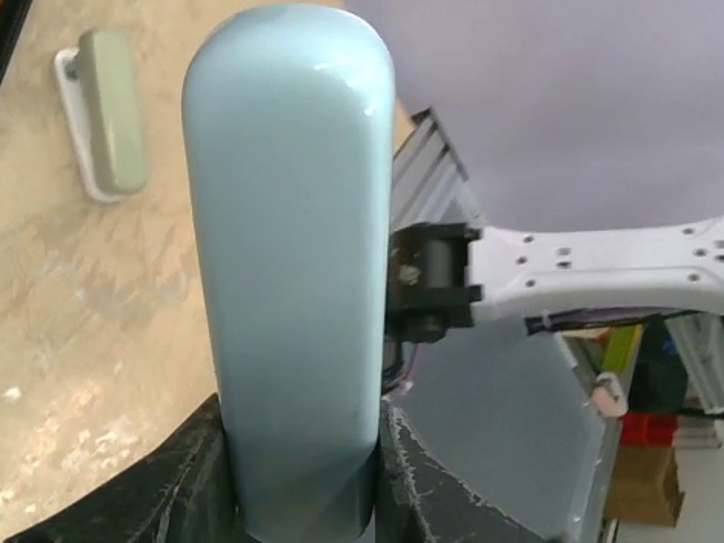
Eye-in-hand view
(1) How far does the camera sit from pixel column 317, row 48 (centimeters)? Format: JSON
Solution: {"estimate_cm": 8.2}
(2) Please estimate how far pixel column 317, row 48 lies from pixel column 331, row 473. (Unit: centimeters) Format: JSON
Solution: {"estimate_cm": 5.9}
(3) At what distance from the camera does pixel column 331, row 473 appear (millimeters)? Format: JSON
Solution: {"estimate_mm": 97}
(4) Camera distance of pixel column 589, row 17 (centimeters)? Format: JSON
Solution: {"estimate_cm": 64.9}
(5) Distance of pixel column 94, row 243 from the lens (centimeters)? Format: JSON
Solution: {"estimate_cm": 44.2}
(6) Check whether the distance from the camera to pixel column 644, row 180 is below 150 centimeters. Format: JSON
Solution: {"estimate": true}
